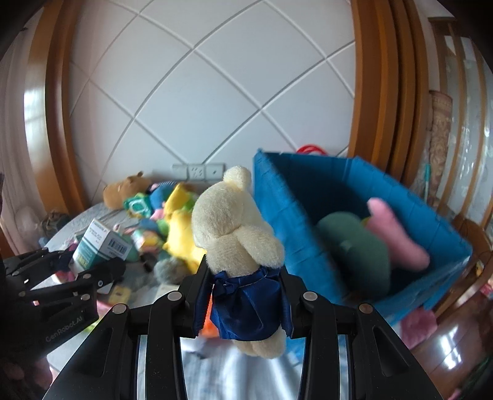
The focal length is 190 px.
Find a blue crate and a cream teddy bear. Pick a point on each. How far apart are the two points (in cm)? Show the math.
Blue crate: at (298, 189), depth: about 67.5 cm
Cream teddy bear: at (245, 254), depth: about 9.2 cm
Gap across the image: about 22.6 cm
Depth gap = 67.5 - 9.2 = 58.3 cm
Straight-line distance = sqrt(gap across the image^2 + depth gap^2) = sqrt(22.6^2 + 58.3^2) = 62.5 cm
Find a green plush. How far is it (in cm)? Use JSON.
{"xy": [360, 254], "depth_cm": 32.1}
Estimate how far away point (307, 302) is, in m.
0.069
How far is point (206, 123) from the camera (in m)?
0.769
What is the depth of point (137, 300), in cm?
43.3
